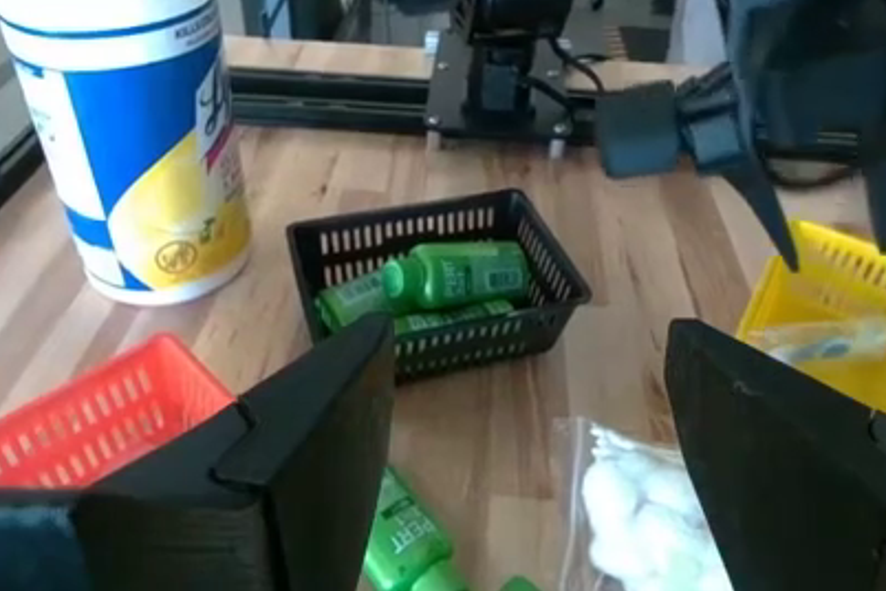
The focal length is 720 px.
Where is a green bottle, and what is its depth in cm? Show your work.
Position in the image: (452, 274)
Edge pixels: (451, 243), (459, 305)
Size in pixels = √((459 - 451)² + (305 - 243)²) = 63 px
Physical size ≈ 3.7 cm
Distance from the camera = focal length · physical size / size in pixels = 720 · 3.7 / 63 = 42.3 cm
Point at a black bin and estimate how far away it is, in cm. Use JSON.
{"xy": [344, 248], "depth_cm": 44.8}
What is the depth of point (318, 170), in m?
0.578
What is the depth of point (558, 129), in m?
0.609
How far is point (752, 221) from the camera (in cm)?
55.3
